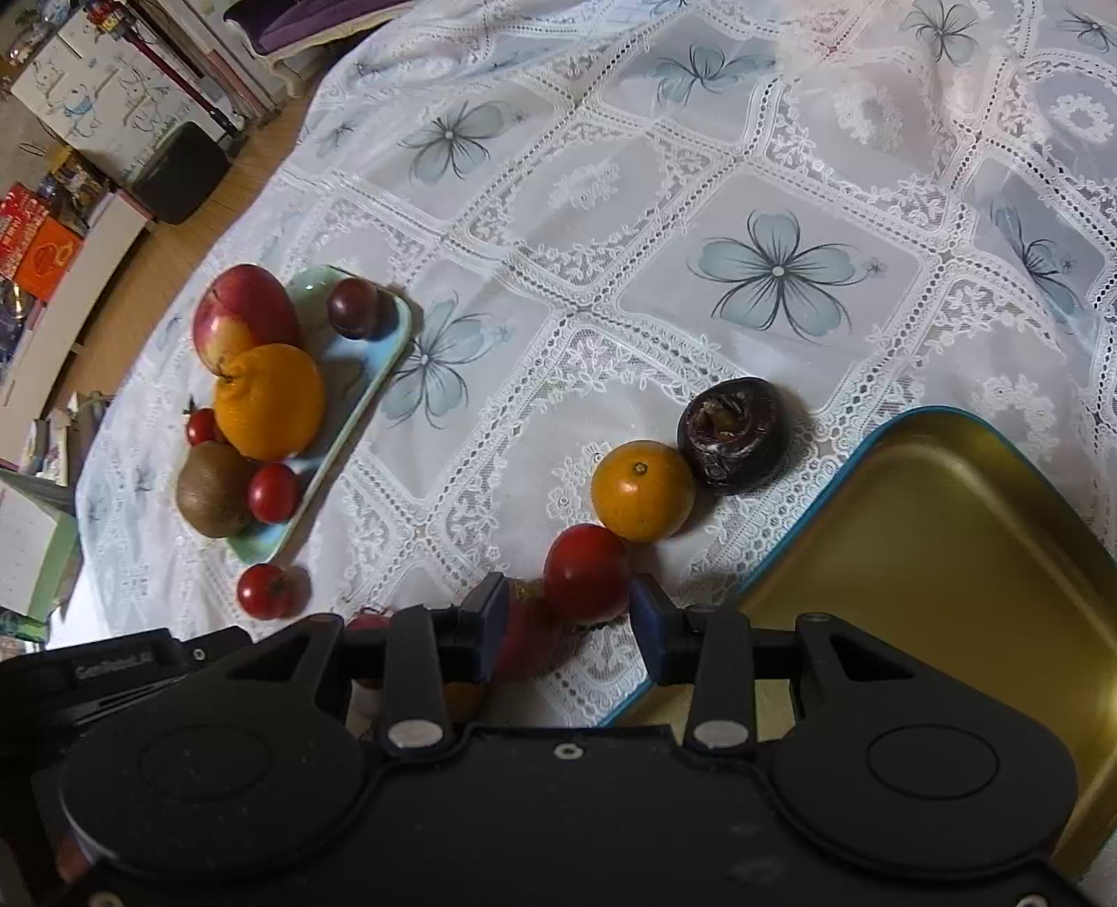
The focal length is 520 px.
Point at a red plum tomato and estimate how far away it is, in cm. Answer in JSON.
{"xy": [584, 571], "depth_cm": 17.7}
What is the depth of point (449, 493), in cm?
23.9
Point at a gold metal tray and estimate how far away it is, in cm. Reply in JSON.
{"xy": [942, 529], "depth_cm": 16.1}
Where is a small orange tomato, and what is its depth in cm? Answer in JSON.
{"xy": [643, 490], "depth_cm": 17.5}
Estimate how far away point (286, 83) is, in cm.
150.1
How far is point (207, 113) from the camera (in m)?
1.48
